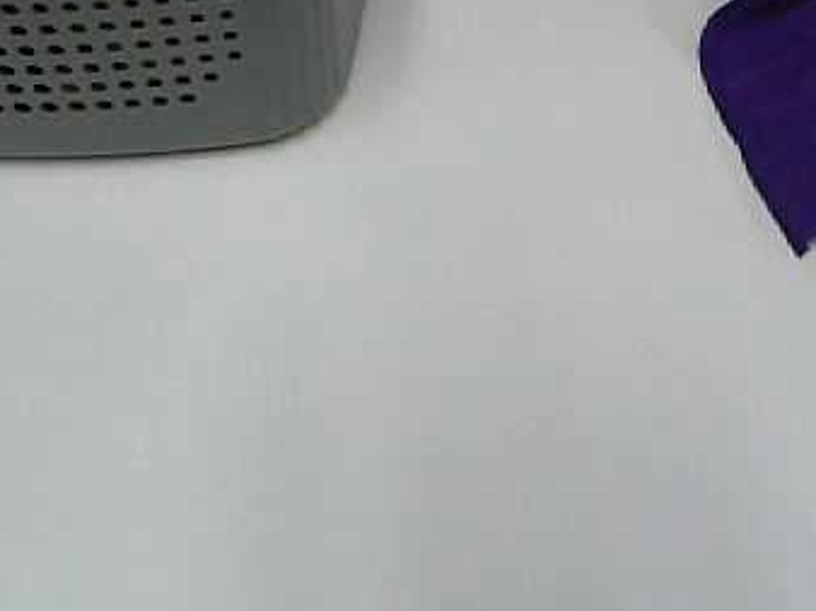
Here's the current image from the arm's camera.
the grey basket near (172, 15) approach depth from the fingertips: 27.7 cm
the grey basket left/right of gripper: left
